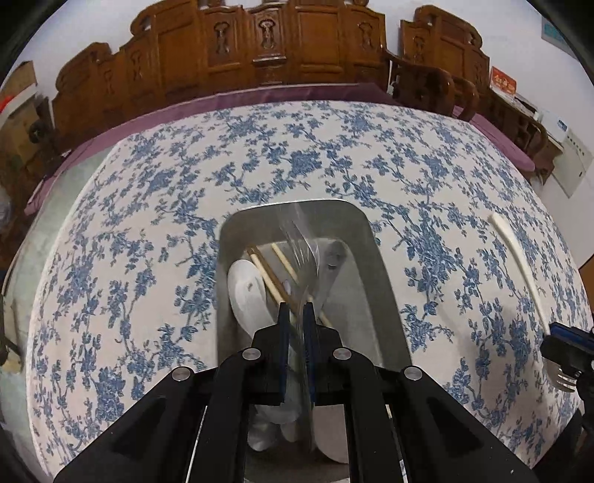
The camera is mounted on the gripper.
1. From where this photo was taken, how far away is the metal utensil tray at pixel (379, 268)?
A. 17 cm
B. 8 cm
A. 17 cm
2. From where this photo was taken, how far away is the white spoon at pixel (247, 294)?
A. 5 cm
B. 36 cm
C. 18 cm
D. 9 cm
C. 18 cm
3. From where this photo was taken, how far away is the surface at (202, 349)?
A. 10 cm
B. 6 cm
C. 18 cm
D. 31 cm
C. 18 cm
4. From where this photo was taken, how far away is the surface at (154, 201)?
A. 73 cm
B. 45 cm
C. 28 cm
C. 28 cm
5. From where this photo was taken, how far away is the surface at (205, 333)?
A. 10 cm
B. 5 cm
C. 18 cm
C. 18 cm
